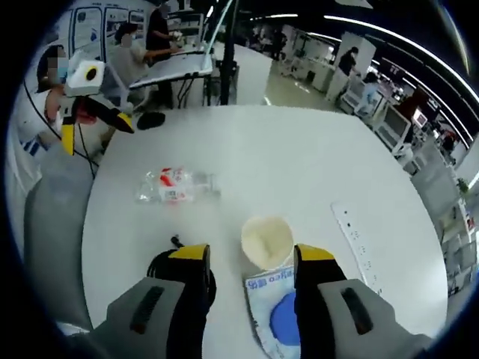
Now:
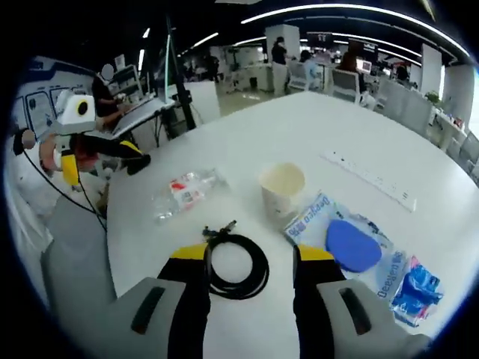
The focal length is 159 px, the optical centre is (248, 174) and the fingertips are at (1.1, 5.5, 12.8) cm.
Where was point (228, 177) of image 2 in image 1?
[224, 188]
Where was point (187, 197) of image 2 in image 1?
[171, 195]
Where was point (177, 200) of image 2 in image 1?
[160, 195]
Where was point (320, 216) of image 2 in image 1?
[285, 282]
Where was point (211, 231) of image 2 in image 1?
[179, 242]
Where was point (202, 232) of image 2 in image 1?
[171, 239]
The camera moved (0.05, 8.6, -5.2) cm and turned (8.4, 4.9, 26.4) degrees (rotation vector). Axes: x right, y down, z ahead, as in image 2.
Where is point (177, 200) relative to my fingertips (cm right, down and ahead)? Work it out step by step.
In image 1: (160, 195)
Lens distortion: too large to triangulate
Depth ≈ 27.2 cm
Right of the camera ≈ -13.2 cm
Down from the camera ≈ 5.0 cm
Offset = (right, down, depth) - fingertips = (-13.2, 5.0, 27.2) - (1.1, 5.5, 12.8) = (-14.3, -0.5, 14.4) cm
Between the fingers? no
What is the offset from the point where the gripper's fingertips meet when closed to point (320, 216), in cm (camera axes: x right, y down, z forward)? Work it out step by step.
In image 1: (285, 282)
Lens distortion: too large to triangulate
Depth ≈ 23.8 cm
Right of the camera ≈ 11.9 cm
Down from the camera ≈ 7.1 cm
Offset = (right, down, depth) - fingertips = (11.9, 7.1, 23.8) - (1.1, 5.5, 12.8) = (10.8, 1.6, 11.0) cm
Between the fingers? no
